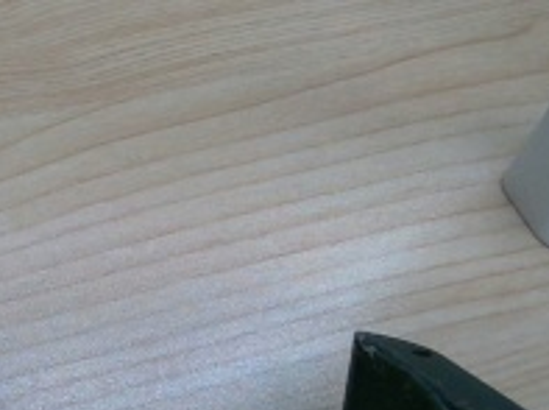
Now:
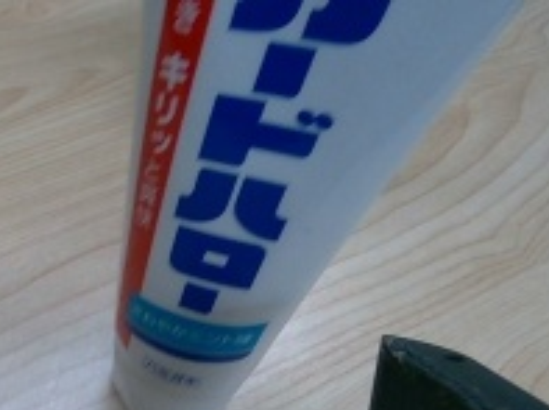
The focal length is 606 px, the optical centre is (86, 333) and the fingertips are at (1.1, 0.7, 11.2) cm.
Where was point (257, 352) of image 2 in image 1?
out of view
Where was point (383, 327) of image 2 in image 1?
out of view
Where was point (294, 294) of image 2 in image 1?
out of view
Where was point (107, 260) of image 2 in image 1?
[487, 56]
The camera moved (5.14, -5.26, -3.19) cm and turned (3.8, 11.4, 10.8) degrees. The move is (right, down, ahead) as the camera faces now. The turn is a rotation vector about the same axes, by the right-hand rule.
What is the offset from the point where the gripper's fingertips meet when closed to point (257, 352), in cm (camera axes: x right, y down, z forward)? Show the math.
Match in image 1: out of view, so can't triangulate
Depth by eye ~ 14.2 cm
Right of the camera = (x - centre x) * depth / focal length = (257 - 86) * 14.2 / 606 = 4.0 cm
Down from the camera = (y - centre y) * depth / focal length = (352 - 333) * 14.2 / 606 = 0.4 cm
From the fingertips = (right, down, depth) - fingertips = (4.0, 0.4, 14.2) - (1.1, 0.7, 11.2) = (2.9, -0.3, 3.0) cm
Between the fingers? no
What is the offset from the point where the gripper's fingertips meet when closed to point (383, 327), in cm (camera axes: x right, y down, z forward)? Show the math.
Match in image 1: out of view, so can't triangulate
Depth by eye ~ 20.6 cm
Right of the camera = (x - centre x) * depth / focal length = (383 - 86) * 20.6 / 606 = 10.1 cm
Down from the camera = (y - centre y) * depth / focal length = (327 - 333) * 20.6 / 606 = -0.2 cm
From the fingertips = (right, down, depth) - fingertips = (10.1, -0.2, 20.6) - (1.1, 0.7, 11.2) = (9.0, -0.9, 9.4) cm
Between the fingers? no
